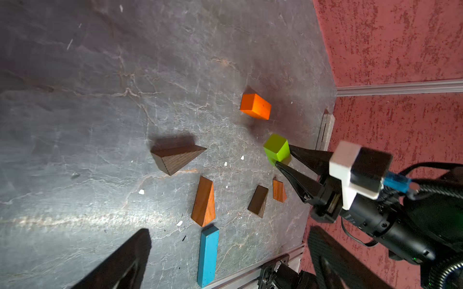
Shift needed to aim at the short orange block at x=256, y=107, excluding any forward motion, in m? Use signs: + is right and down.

0.048, -0.010

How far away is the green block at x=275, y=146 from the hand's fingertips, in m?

0.190

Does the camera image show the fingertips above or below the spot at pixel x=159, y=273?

above

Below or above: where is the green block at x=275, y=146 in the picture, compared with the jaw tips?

above

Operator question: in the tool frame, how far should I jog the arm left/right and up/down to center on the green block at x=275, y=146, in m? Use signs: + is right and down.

0.074, 0.035

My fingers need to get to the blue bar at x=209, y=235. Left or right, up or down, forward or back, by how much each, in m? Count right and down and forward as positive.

-0.033, 0.165, 0.116

